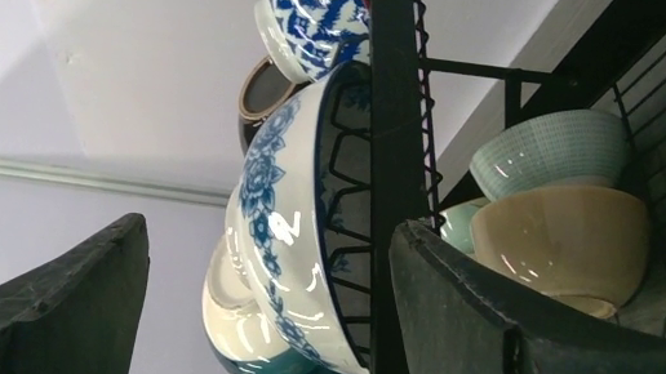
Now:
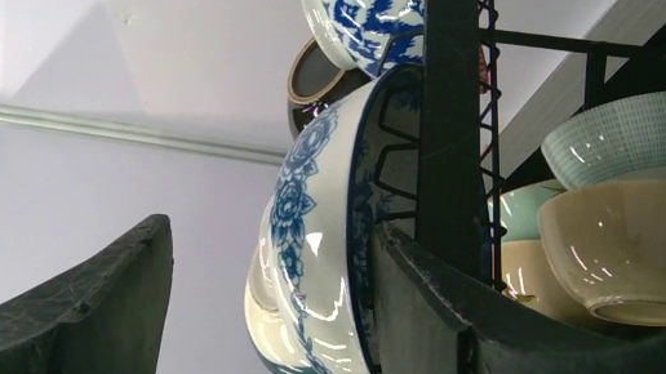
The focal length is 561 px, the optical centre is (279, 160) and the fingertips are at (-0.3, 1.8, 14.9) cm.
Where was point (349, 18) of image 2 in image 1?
[301, 30]
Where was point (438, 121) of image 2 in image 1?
[386, 109]
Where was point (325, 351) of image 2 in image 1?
[302, 322]
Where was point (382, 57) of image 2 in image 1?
[332, 63]
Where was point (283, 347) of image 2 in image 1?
[241, 346]
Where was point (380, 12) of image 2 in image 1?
[328, 24]
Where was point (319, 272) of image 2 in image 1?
[293, 241]
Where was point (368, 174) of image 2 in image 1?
[326, 163]
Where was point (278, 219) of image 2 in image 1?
[248, 192]
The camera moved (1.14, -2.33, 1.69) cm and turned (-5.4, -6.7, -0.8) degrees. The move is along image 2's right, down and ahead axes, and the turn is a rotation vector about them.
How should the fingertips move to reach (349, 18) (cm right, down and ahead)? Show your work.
In image 1: (301, 30)
Lens distortion: small
Without the rotation = (301, 30) rotated by (5.4, 6.7, 0.8) degrees = (371, -28)
Shift in y = -28 - 18 = -46 px
Pixels from centre = -28 - 160 = -188 px
Depth = (focal length * move down - pixels from centre * move ahead) / shift = (561 * (-2.33) - (-188) * 1.69) / (-46) = (-1307.13 - (-317.72)) / (-46) = -989.41 / (-46) = 21.5 cm
Right of the camera = (x - centre x) * depth / focal length = (349 - 279) * 21.5 / 561 = 2.7 cm
Down from the camera = (y - centre y) * depth / focal length = (18 - 160) * 21.5 / 561 = -5.4 cm
From the fingertips = (right, down, depth) - fingertips = (2.7, -5.4, 21.5) - (-0.3, 1.8, 14.9) = (3.0, -7.2, 6.6) cm
Would the fingertips close on that exact spot? no
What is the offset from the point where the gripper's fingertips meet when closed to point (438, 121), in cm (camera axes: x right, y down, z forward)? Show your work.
In image 1: (386, 109)
Lens distortion: small
Without the rotation = (386, 109) rotated by (5.4, 6.7, 0.8) degrees = (459, 55)
Shift in y = 55 - 121 = -66 px
Pixels from centre = 55 - 160 = -105 px
Depth = (focal length * move down - pixels from centre * move ahead) / shift = (561 * (-2.33) - (-105) * 1.69) / (-66) = (-1307.13 - (-177.45)) / (-66) = -1129.68 / (-66) = 17.1 cm
Right of the camera = (x - centre x) * depth / focal length = (438 - 279) * 17.1 / 561 = 4.8 cm
Down from the camera = (y - centre y) * depth / focal length = (121 - 160) * 17.1 / 561 = -1.2 cm
From the fingertips = (right, down, depth) - fingertips = (4.8, -1.2, 17.1) - (-0.3, 1.8, 14.9) = (5.1, -3.0, 2.2) cm
Would the fingertips close on that exact spot? no
